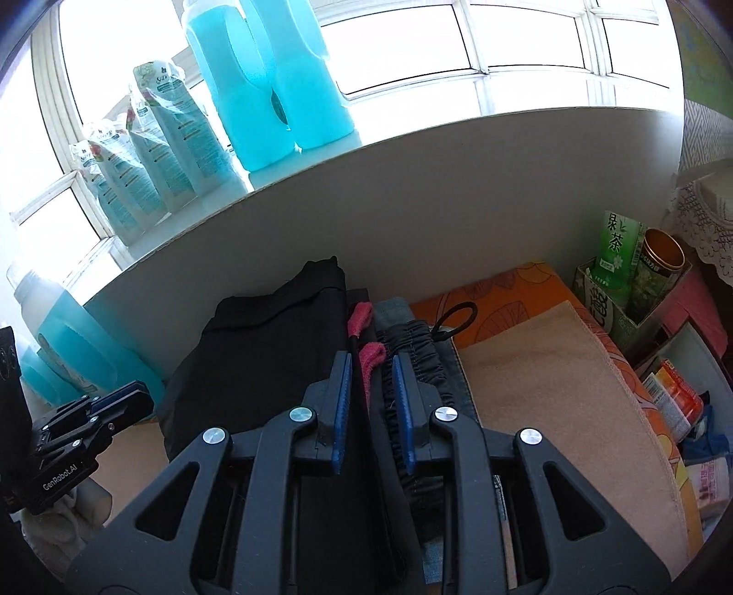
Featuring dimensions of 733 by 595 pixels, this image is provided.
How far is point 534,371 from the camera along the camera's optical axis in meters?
0.209

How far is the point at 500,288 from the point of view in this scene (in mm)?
293

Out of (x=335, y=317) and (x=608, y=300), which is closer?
(x=335, y=317)

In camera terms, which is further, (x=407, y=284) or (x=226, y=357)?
(x=407, y=284)

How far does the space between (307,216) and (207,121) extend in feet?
0.795

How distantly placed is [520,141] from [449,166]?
79 mm

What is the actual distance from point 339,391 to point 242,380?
0.129 metres

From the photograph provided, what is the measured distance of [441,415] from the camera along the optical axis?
76mm

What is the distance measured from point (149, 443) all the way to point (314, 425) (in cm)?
38.6

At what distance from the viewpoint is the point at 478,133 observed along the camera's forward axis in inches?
7.86

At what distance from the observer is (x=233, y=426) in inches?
6.31

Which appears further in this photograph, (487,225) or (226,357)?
(487,225)

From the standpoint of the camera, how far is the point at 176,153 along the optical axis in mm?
269

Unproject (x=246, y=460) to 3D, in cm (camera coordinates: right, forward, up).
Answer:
(-3.3, 6.3, -4.7)

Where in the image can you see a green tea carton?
(616, 247)

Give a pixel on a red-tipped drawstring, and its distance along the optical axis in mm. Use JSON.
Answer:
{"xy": [362, 316], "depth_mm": 202}

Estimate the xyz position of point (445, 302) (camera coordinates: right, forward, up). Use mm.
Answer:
(87, 302, -12)

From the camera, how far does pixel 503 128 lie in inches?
7.73

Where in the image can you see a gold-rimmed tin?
(660, 261)

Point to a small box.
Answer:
(610, 306)

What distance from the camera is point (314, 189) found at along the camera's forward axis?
21.6 cm
